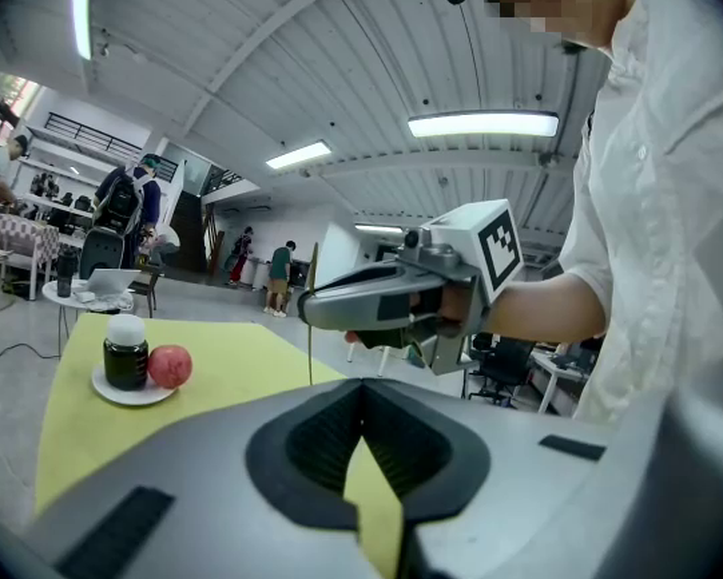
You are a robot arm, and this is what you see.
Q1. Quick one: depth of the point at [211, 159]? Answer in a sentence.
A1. Along the camera's viewing axis, the point at [211, 159] is 97.8 inches out.

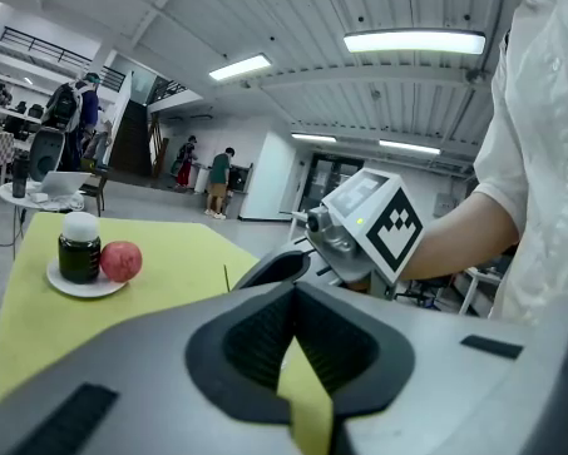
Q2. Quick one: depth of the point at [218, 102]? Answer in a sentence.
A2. Along the camera's viewing axis, the point at [218, 102] is 142.0 inches out.

